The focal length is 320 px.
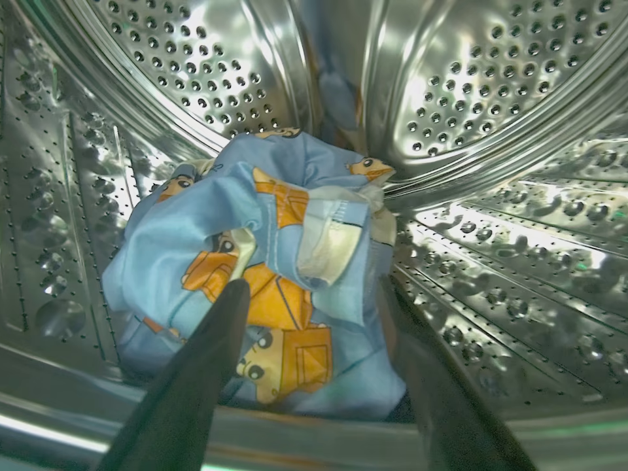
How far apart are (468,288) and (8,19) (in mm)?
407

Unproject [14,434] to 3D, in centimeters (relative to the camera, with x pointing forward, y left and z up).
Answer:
(11.0, 10.5, -7.0)

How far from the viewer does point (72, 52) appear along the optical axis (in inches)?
10.40

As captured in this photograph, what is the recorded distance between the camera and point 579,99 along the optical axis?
0.266 m

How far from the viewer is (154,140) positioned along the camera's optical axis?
0.310 m

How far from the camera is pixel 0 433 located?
0.357 feet

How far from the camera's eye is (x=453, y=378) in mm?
69

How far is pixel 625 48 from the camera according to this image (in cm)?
23.6

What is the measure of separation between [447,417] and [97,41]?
0.361 m

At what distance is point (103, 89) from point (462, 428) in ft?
1.163

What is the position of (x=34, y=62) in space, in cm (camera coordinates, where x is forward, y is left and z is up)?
(24.4, 22.1, 13.7)

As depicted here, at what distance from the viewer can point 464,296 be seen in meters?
0.246

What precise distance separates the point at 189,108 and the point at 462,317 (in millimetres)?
309

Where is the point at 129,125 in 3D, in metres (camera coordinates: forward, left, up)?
(0.300, 0.175, 0.104)

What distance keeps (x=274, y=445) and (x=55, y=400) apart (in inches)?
3.43

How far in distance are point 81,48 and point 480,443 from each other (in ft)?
1.208

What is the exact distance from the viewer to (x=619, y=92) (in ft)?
0.814

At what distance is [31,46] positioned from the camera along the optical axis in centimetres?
24.2
